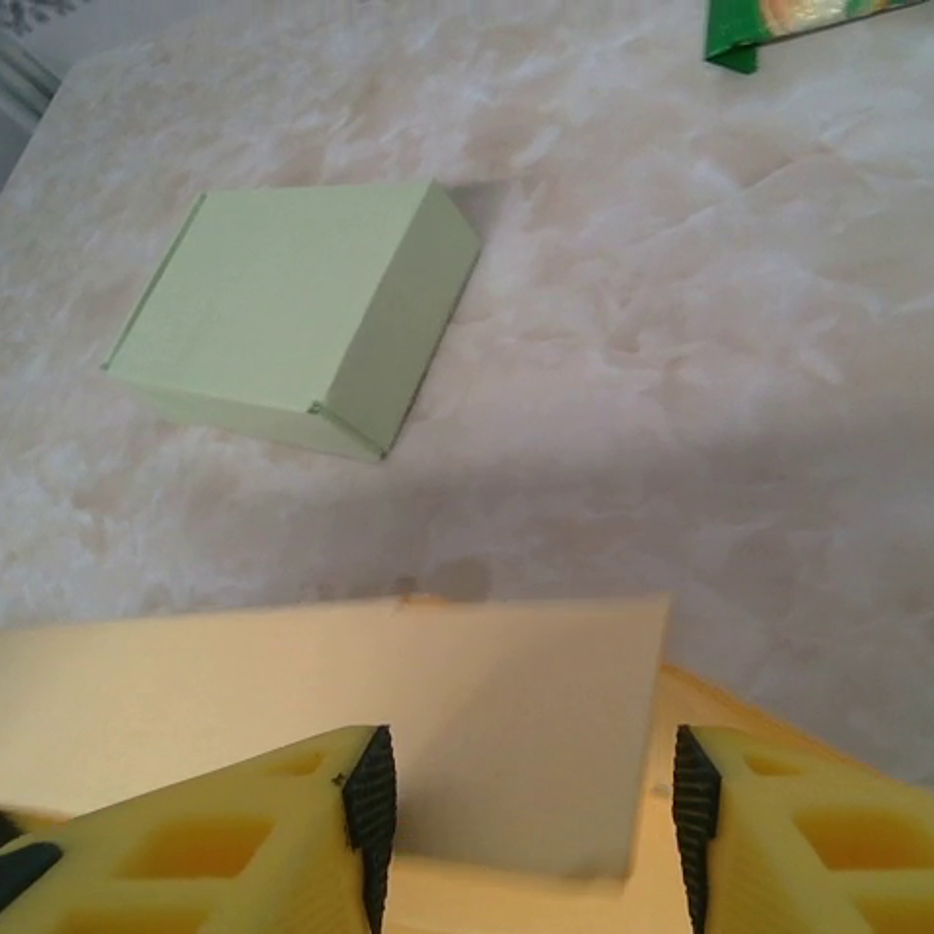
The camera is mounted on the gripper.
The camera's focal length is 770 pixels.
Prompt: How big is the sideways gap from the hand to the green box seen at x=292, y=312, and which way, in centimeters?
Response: 9 centimeters left.

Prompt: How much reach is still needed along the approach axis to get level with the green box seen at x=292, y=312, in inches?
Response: Around 9 inches.

